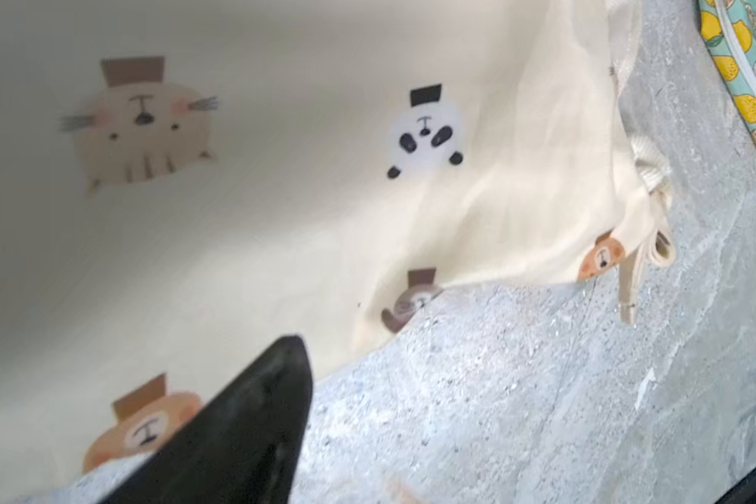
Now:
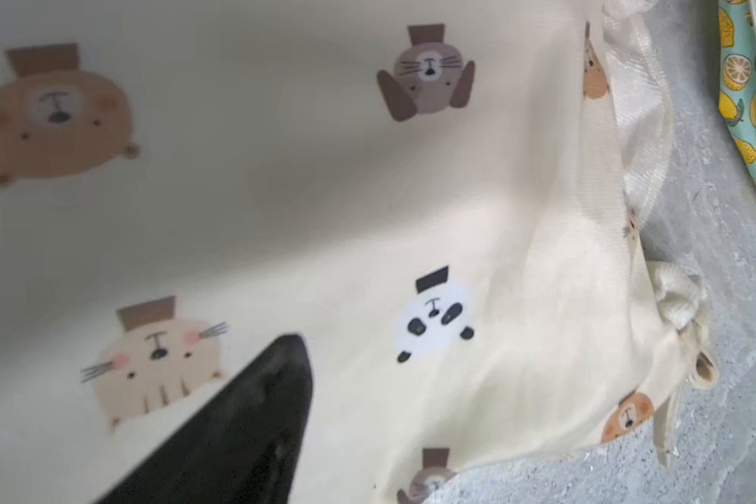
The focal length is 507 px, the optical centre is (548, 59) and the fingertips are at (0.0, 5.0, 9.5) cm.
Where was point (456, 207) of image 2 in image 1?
[453, 20]
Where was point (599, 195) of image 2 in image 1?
[590, 29]
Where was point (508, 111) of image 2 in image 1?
out of view
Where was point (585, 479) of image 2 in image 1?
[551, 343]
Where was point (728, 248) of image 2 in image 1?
[685, 144]
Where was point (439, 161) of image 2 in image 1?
out of view
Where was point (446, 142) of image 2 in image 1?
out of view
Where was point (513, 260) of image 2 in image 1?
[505, 86]
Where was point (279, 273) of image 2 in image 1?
[277, 50]
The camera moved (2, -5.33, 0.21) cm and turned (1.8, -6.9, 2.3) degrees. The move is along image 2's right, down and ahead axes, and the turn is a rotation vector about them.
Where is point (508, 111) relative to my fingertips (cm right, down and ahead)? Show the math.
Match in image 1: out of view, so can't triangulate
Depth by eye ≈ 17.4 cm
Right of the camera = (x - centre x) · depth / focal length = (508 - 548) · 17.4 / 507 = -1.4 cm
Down from the camera = (y - centre y) · depth / focal length = (111 - 59) · 17.4 / 507 = 1.8 cm
Offset = (right, down, depth) - fingertips = (-1.4, 1.8, 17.4) - (0.0, 5.0, 9.5) = (-1.4, -3.2, 7.9) cm
Between the fingers? no
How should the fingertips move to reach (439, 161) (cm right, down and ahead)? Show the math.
Match in image 1: out of view, so can't triangulate
Depth by eye ≈ 16.5 cm
Right of the camera ≈ -3.5 cm
Down from the camera ≈ 3.1 cm
Offset = (right, down, depth) - fingertips = (-3.5, 3.1, 16.5) - (0.0, 5.0, 9.5) = (-3.5, -1.9, 7.0) cm
Between the fingers? no
